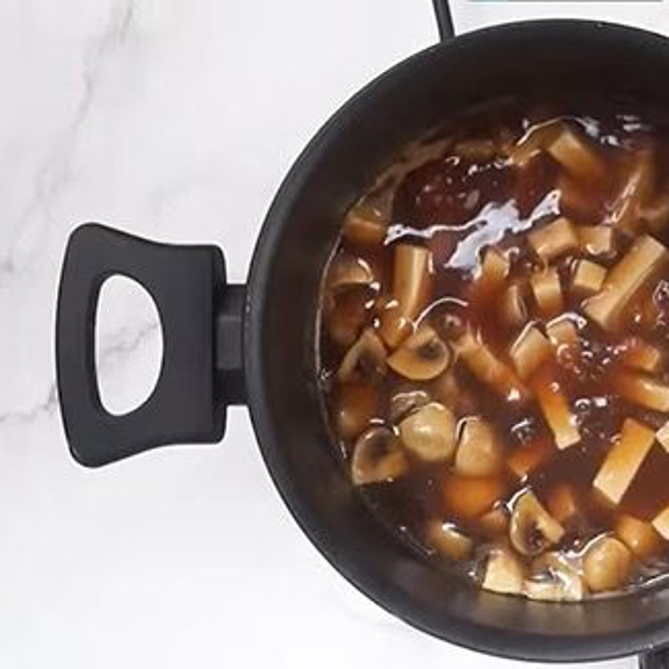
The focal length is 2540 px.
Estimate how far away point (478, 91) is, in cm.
100.2
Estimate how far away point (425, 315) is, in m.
1.004
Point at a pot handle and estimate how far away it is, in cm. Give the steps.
Position in the image: (184, 344)
Opposite edges: (145, 239), (149, 449)
Apparent size = √((149 − 145)² + (449 − 239)²) = 210 px
Actual size ≈ 7.8 cm
Depth = focal length × actual size / apparent size = 2540 × 7.8 / 210 = 94.3 cm
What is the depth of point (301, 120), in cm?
107.0
